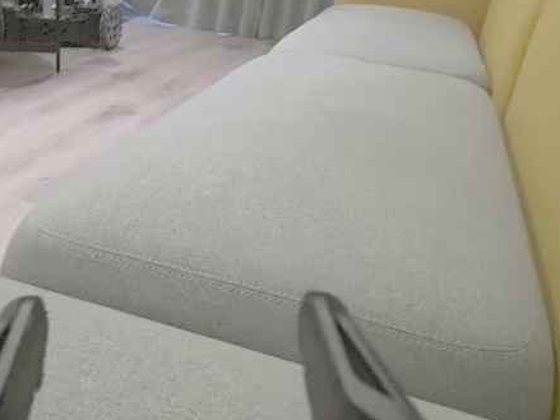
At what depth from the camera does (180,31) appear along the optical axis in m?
3.811

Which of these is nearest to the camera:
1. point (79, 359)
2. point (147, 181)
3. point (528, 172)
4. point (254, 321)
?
point (79, 359)

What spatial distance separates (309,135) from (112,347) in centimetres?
58.4

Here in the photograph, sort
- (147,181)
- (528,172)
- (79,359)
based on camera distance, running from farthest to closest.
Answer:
(528,172)
(147,181)
(79,359)

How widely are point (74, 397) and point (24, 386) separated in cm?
29.3

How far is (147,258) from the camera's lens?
61.5 centimetres

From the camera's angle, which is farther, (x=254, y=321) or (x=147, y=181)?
(x=147, y=181)

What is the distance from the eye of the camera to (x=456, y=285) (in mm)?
645

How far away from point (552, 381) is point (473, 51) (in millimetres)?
1562

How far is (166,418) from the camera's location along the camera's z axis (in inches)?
13.94

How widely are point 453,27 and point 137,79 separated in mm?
1222

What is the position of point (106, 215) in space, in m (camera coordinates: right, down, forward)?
(-0.186, 0.005, 0.658)

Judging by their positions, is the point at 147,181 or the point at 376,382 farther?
the point at 147,181

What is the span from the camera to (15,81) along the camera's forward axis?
93.08 inches

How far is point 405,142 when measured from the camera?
0.974m

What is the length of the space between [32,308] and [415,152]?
876 millimetres

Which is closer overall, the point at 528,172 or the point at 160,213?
the point at 160,213

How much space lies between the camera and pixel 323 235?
66.6 centimetres

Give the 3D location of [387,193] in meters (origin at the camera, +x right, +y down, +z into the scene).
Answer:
(0.123, -0.018, 0.786)

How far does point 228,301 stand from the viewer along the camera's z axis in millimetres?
595

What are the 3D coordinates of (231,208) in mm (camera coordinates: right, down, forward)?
(-54, -1, 688)

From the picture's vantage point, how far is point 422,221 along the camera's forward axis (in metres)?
0.742

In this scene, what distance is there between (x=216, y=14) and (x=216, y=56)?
2.641 feet
